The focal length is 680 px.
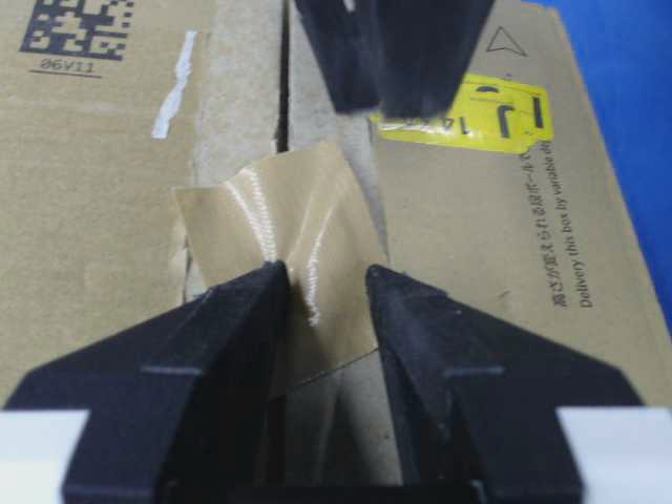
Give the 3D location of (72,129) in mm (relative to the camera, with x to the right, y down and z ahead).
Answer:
(-73, -37, 193)

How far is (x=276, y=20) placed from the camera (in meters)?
0.225

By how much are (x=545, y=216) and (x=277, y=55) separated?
3.83 inches

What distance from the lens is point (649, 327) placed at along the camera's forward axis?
7.09 inches

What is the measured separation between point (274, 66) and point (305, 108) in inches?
0.78

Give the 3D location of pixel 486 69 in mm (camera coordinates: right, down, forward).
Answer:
(52, -63, 227)

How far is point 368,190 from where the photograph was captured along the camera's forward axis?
19.1 centimetres

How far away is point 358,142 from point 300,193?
0.031 meters

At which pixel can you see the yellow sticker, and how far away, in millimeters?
(462, 116), 213 millimeters

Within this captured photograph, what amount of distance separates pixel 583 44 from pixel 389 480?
344 millimetres

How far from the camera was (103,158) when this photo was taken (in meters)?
0.189

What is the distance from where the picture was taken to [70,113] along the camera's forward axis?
0.195 meters

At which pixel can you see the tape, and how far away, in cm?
[268,221], 17.7 cm

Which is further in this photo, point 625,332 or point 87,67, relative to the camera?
point 87,67

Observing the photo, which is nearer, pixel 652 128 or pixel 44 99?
pixel 44 99

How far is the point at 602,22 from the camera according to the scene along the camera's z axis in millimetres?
427

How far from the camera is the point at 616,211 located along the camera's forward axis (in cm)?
20.0

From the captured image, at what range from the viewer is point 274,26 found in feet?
0.734

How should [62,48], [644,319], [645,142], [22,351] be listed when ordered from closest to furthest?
[22,351] < [644,319] < [62,48] < [645,142]
